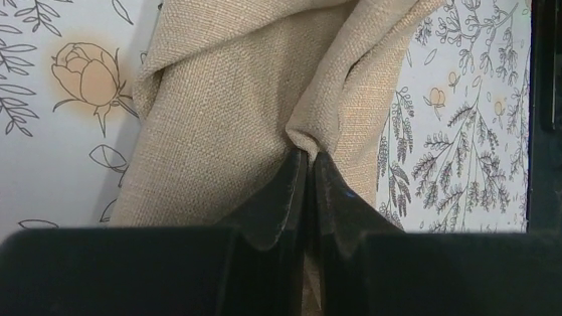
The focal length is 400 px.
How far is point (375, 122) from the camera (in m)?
0.154
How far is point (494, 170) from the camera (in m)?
0.254
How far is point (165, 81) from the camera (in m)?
0.120
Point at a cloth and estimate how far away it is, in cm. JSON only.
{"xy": [285, 30], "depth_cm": 14.3}
